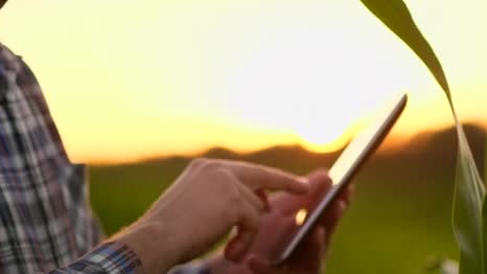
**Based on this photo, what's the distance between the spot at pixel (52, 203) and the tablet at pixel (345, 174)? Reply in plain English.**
0.38 metres

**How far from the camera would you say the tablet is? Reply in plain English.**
Roughly 1.47 metres from the viewpoint.

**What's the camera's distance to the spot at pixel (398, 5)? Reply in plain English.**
1.18 metres.

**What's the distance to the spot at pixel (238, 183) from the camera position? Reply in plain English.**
1.49 metres from the camera.

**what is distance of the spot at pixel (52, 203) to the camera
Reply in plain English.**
Approximately 1.69 metres.

